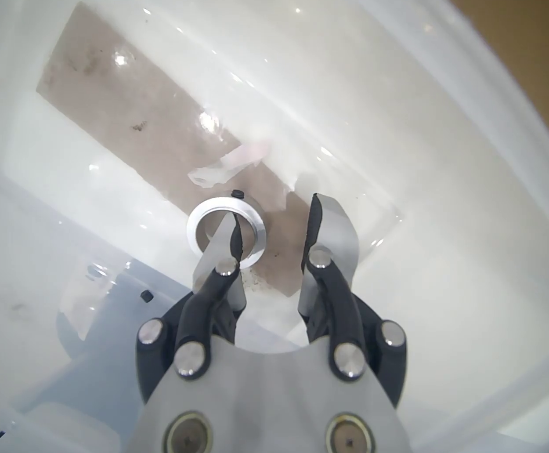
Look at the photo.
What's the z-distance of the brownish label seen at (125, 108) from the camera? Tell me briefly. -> It's about 114 mm away.
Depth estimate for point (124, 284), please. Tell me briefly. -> It's roughly 162 mm from the lens.
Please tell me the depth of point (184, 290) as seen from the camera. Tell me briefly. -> Estimated at 163 mm.
